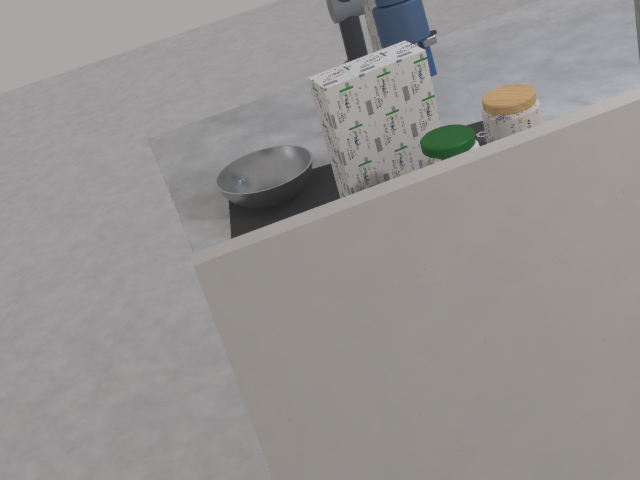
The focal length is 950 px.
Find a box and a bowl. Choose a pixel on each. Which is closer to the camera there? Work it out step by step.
Box: at (375, 115), depth ≈ 130.3 cm
Bowl: at (265, 176), depth ≈ 155.5 cm
Depths: 130.3 < 155.5
Closer: box
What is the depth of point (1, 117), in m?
5.172
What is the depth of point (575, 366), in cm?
86.7
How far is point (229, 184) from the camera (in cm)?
152.6
